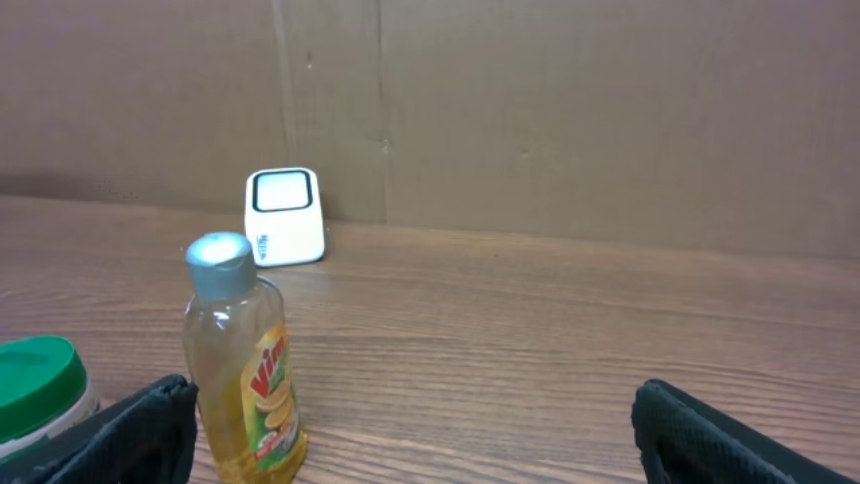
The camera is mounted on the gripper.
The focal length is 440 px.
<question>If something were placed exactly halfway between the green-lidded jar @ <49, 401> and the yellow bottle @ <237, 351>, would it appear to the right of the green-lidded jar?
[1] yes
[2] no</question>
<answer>1</answer>
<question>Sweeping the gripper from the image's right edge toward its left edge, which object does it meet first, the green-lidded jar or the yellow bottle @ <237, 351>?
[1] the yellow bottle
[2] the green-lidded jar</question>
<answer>1</answer>
